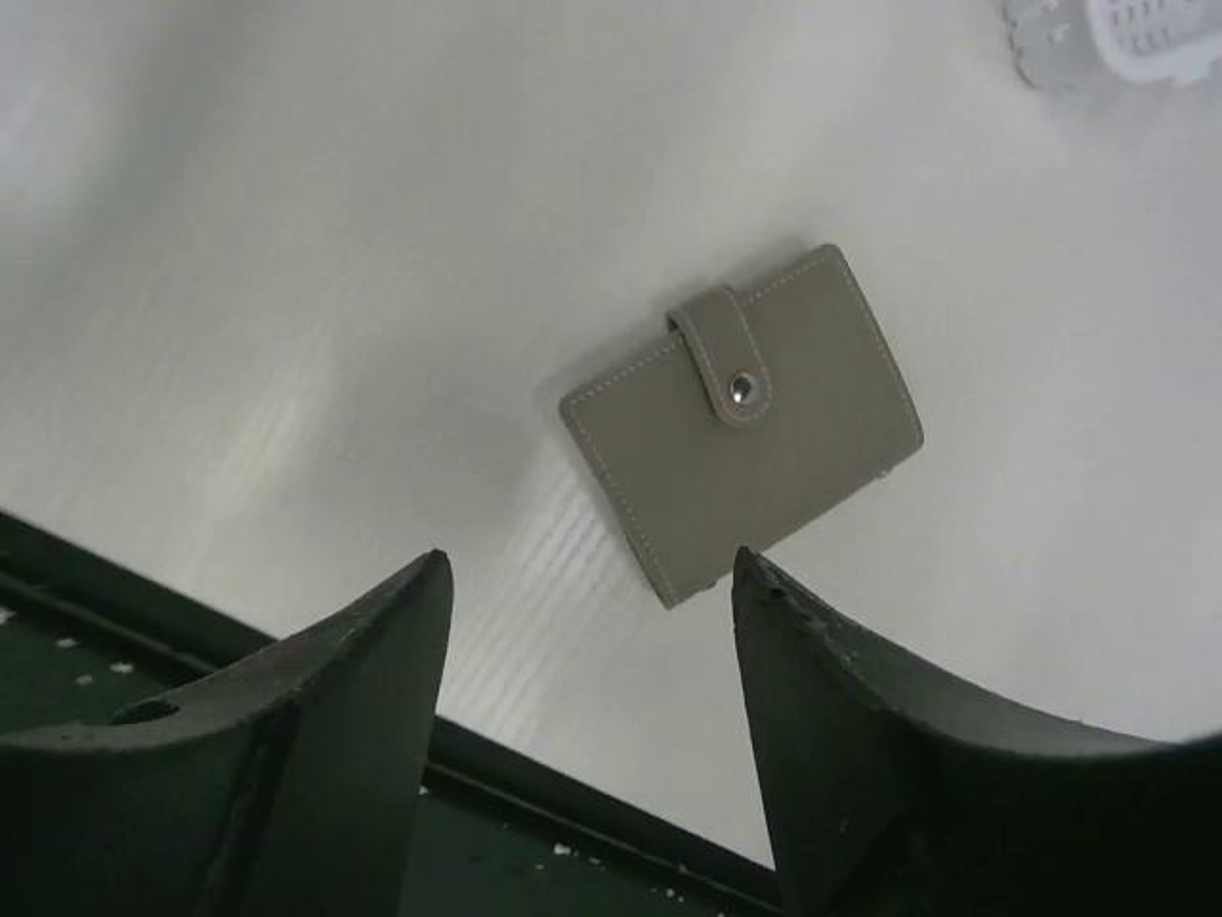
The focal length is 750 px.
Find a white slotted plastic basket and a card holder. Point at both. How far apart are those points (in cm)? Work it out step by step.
White slotted plastic basket: at (1062, 52), depth ≈ 24.3 cm
Card holder: at (770, 405), depth ≈ 23.3 cm
Offset in the image plane ≈ 15.3 cm
Depth offset = 24.3 − 23.3 = 1.0 cm
Total distance = √(offset in the image plane² + depth offset²) = √(15.3² + 1.0²) = 15.3 cm
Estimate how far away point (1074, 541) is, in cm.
29.6
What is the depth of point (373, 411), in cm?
21.7
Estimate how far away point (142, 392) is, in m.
0.199
